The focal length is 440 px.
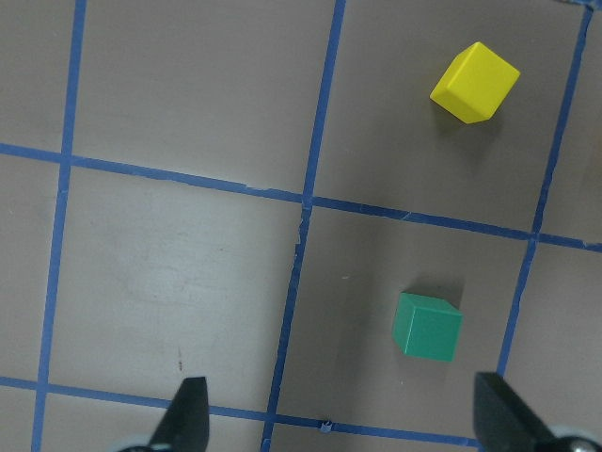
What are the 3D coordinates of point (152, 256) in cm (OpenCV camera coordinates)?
(-15.4, 3.0, 44.7)

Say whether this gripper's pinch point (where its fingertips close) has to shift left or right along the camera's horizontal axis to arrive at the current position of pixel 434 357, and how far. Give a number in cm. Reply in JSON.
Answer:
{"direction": "right", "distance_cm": 11.5}

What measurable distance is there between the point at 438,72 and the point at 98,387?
480 millimetres

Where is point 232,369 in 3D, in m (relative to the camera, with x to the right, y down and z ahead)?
(-0.076, 0.152, 0.467)

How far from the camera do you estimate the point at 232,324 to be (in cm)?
46.0

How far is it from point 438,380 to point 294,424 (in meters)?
0.165

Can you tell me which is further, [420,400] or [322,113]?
[420,400]

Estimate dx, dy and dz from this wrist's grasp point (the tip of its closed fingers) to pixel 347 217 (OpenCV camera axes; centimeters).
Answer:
(3.3, -6.8, 29.1)

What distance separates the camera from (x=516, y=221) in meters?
0.461

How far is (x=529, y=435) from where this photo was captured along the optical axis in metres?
0.109

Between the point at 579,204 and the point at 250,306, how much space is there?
36.5 cm

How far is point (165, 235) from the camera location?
444 millimetres

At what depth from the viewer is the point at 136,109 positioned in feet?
1.399

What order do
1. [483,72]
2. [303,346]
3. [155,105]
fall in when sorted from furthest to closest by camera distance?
[303,346], [155,105], [483,72]

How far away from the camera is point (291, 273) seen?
17.96 inches

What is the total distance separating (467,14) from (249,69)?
0.726 ft

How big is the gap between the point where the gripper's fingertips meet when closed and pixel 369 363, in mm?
331

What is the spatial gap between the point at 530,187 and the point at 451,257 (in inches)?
4.33

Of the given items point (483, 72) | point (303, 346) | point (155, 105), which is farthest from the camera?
point (303, 346)

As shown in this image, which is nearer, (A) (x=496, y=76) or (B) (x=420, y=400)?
(A) (x=496, y=76)

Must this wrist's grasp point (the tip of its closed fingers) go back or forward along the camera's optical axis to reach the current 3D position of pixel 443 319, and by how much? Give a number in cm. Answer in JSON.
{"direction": "forward", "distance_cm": 25.9}

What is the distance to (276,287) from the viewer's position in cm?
45.7

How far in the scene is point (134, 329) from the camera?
456 mm

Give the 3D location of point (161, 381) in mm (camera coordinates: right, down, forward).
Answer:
(-152, 164, 465)

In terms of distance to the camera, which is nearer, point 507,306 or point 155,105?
point 155,105

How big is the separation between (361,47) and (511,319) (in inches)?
12.91

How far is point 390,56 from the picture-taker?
0.432m
